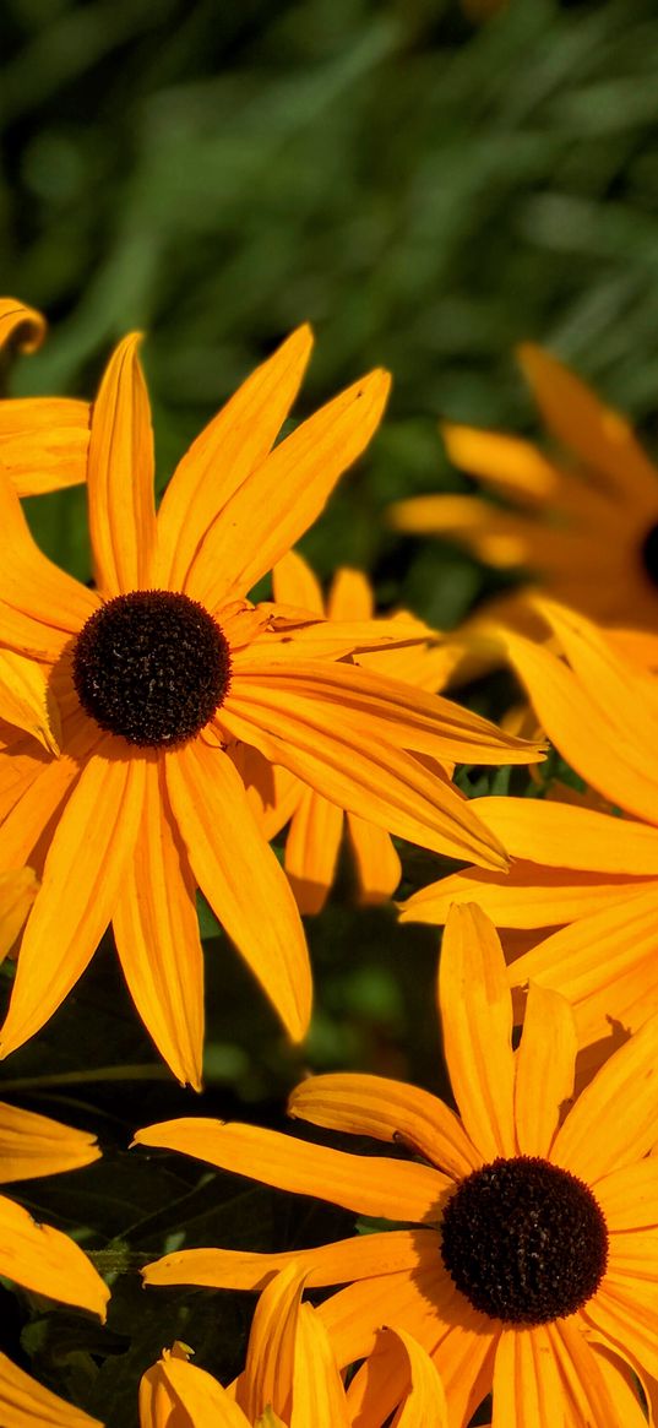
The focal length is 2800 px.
Q1. need width of the yellow petal at x=162, y=937
Use cm. Reply in plain English.
A1. It's about 0.8 cm across.

Q2. From where the camera stands, is the rudbeckia flower at x=305, y=799 or the yellow petal at x=162, y=937 closer? Reply in plain English.
A2. Looks like the yellow petal.

Q3. Let's figure out how wide the flower disc at x=525, y=1241 is. Use cm. Reply in plain English.
A3. Around 1.7 cm across.

Q4. how long is the yellow petal at x=162, y=937
Use cm. Reply in plain English.
A4. 3.3 cm.

